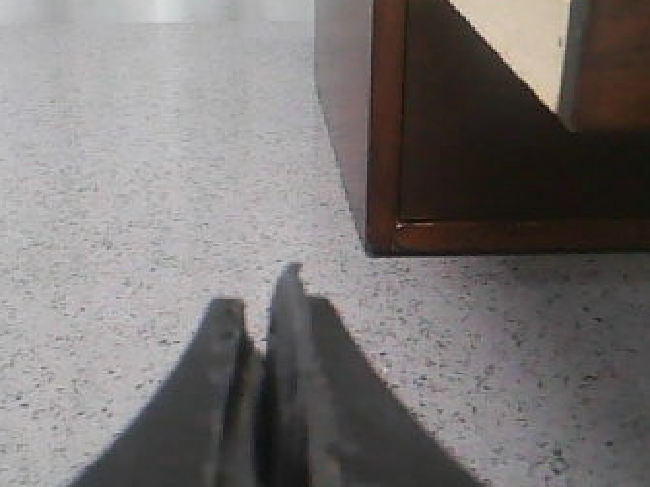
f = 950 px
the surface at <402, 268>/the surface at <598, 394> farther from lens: the surface at <402, 268>
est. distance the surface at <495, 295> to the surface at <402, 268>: 3.8 cm
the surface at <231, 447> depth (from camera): 8.4 cm
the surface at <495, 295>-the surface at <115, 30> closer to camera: the surface at <495, 295>
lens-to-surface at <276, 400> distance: 10.5 cm
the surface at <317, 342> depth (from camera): 10.1 cm
